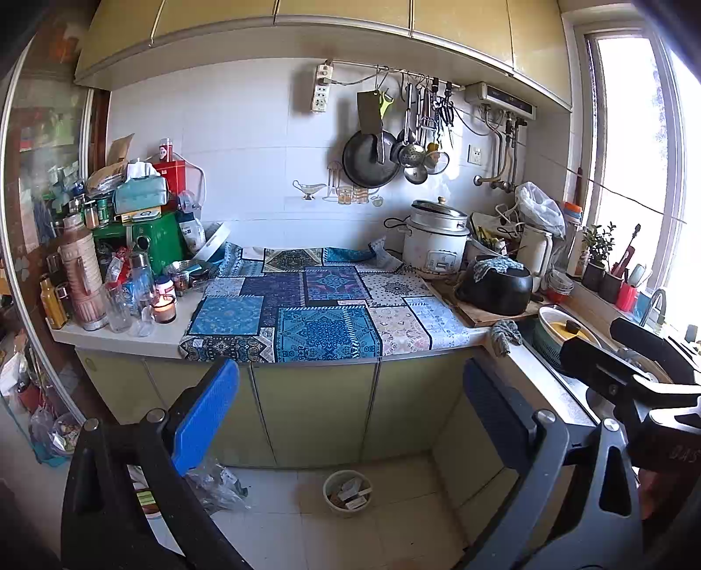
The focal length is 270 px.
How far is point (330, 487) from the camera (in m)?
0.781
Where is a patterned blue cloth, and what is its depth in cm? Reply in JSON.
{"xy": [312, 333], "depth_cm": 64.2}
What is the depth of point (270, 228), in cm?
101.0
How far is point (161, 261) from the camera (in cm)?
69.5
